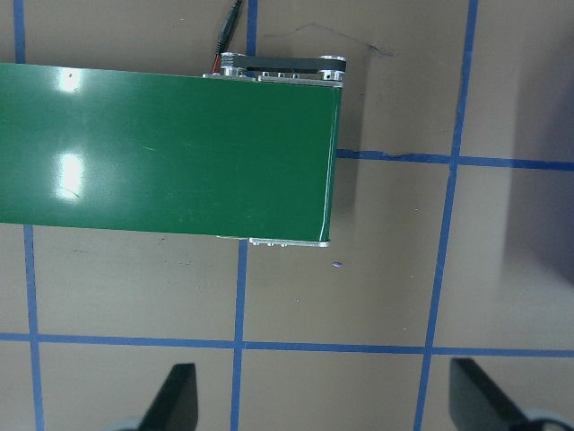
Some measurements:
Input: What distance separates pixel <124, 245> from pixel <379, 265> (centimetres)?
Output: ~30.2cm
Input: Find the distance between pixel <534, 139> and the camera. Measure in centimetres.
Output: ~48.0cm
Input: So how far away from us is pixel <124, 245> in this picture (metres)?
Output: ~0.481m
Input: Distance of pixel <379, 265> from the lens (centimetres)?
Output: ~50.0cm
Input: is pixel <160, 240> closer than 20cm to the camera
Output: no
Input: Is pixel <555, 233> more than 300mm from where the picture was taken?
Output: yes
